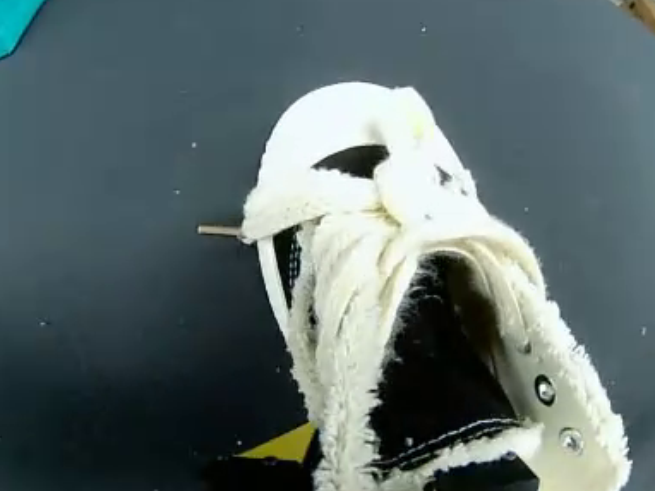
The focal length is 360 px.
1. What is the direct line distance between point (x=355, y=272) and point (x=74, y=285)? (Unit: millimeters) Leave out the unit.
152
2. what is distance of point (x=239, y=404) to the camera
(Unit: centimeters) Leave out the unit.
14.7
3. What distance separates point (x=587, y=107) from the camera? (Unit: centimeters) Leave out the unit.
22.3
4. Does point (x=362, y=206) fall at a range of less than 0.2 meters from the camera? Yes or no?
yes
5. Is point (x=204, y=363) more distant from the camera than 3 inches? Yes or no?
yes
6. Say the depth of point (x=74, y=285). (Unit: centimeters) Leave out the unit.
15.0
